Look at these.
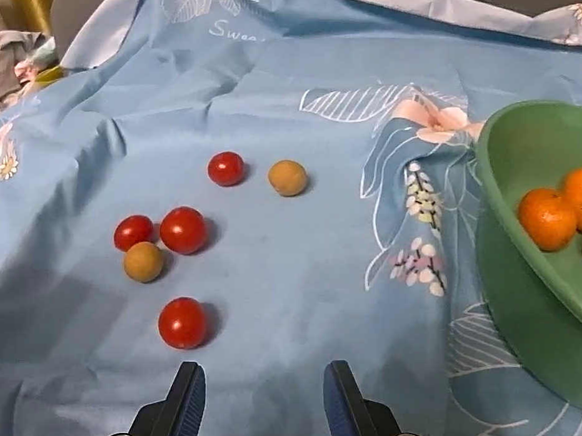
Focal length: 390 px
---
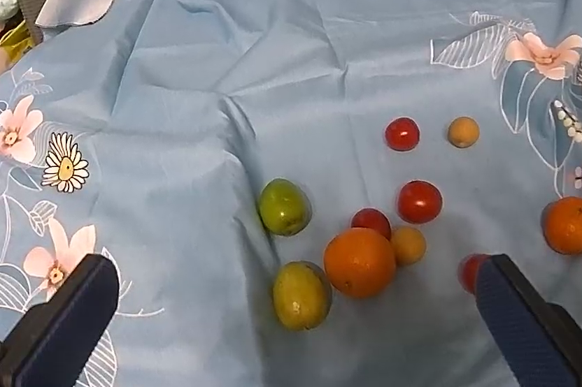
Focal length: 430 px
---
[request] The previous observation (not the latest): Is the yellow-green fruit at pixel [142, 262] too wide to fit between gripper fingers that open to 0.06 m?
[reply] No
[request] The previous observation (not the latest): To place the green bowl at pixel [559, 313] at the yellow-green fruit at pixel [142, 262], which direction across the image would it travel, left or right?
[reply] Left
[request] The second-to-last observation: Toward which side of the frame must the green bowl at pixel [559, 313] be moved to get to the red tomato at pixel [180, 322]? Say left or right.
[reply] Left
